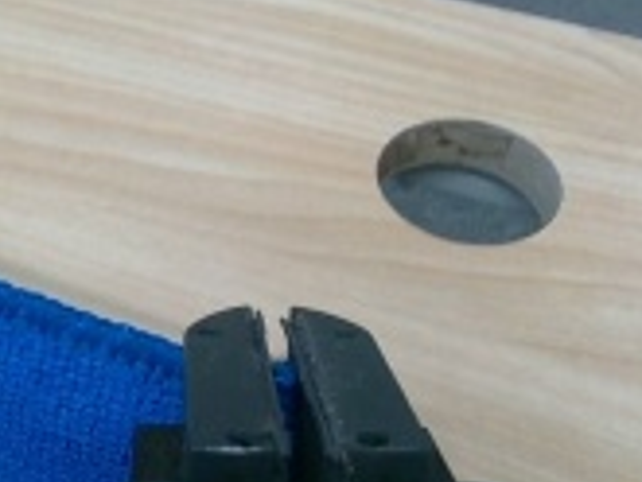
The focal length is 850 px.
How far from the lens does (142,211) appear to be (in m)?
0.226

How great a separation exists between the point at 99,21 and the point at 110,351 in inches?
7.04

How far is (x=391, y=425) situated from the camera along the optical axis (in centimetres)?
8.2

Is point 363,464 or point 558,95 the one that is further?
point 558,95

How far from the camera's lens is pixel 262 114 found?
257 mm

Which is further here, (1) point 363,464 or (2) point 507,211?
(2) point 507,211

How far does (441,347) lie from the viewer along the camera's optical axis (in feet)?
0.668

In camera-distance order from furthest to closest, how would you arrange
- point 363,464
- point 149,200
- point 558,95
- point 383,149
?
1. point 558,95
2. point 383,149
3. point 149,200
4. point 363,464

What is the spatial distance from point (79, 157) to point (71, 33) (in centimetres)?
6.2

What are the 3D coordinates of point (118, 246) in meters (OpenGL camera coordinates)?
(-0.053, -0.001, -0.216)

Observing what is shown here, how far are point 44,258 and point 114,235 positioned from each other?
0.063ft

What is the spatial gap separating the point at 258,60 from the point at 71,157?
7.0cm

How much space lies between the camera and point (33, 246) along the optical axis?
0.214 meters

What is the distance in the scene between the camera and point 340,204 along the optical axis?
23.3 centimetres

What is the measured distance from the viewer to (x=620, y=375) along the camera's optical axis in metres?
0.203

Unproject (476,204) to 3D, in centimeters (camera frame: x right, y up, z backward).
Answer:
(4.1, 0.9, -24.3)

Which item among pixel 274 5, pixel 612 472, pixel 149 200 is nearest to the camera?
pixel 612 472

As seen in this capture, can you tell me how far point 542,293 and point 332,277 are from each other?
51 mm

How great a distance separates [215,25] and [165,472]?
0.732 feet

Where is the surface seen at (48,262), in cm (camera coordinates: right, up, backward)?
(-7.0, -0.5, -21.1)

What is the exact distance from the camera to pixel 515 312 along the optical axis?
0.213m

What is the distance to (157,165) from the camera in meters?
0.239
